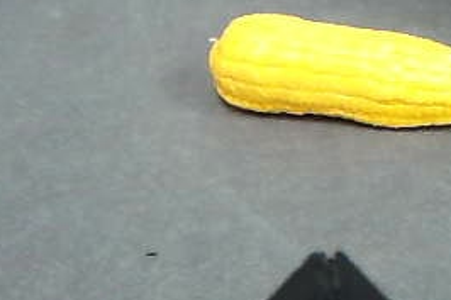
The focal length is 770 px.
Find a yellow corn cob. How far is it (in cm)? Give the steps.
Location: (277, 63)
Opposite edges: (345, 118), (356, 27)
Apparent size = √((356 - 345)² + (118 - 27)²) = 92 px
Actual size ≈ 4.4 cm
Depth = focal length · actual size / apparent size = 770 · 4.4 / 92 = 36.8 cm
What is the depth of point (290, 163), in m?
0.345
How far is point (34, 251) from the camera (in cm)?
30.3
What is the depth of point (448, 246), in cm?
29.8
